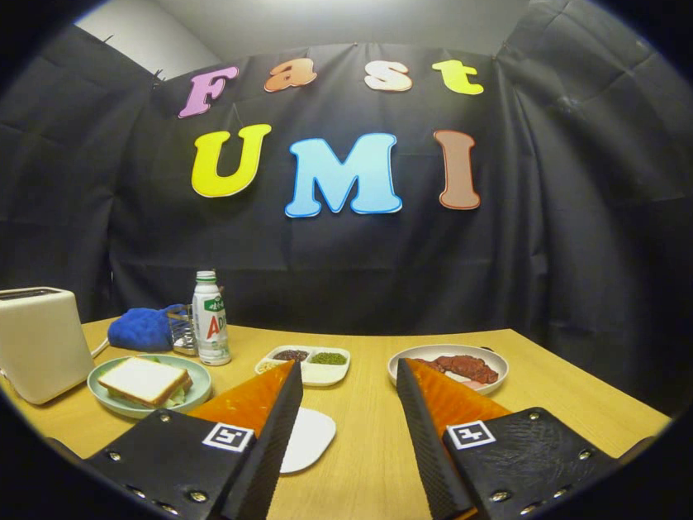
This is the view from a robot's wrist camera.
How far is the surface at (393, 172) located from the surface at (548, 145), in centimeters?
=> They're about 60.5cm apart.
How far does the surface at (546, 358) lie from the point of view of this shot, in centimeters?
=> Around 40.5cm.
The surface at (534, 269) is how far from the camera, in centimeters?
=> I'd estimate 72.7cm.
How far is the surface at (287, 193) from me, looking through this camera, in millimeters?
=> The surface at (287, 193) sits about 821mm away.
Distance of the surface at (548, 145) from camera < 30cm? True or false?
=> False
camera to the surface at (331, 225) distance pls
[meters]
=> Approximately 0.803m.
